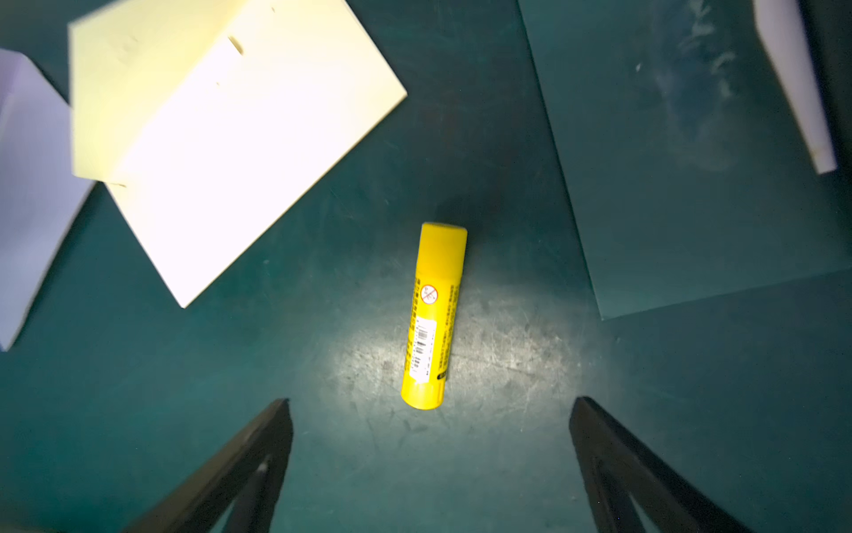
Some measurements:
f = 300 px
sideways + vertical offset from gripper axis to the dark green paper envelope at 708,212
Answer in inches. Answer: You'd move 5.6 in right and 1.4 in up.
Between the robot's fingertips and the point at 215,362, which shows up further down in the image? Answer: In the image, the robot's fingertips appear further down.
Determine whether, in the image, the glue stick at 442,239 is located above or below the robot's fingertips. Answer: In the image, the glue stick at 442,239 is above the robot's fingertips.
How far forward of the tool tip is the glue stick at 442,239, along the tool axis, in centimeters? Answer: Around 8.3 cm forward.
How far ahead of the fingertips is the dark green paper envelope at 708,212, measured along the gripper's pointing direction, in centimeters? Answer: About 8.6 cm along the axis.
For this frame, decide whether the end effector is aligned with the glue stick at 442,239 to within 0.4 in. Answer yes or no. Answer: no
